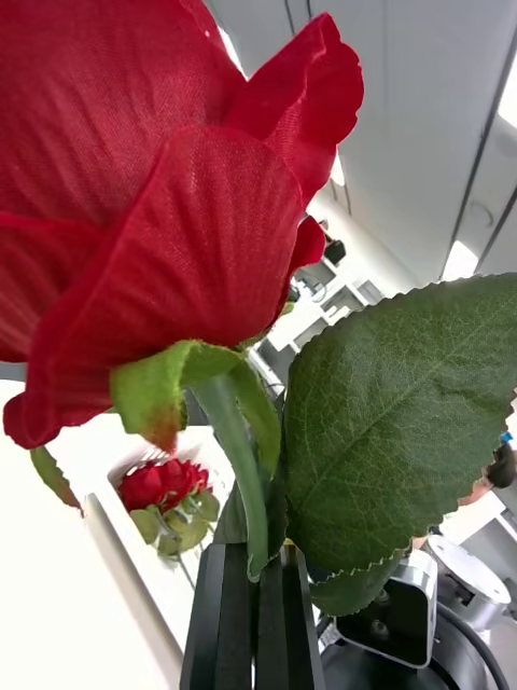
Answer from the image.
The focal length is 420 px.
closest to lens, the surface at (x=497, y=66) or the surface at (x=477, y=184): the surface at (x=497, y=66)
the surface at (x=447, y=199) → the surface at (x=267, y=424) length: 3.94 m
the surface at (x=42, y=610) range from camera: 0.43 m
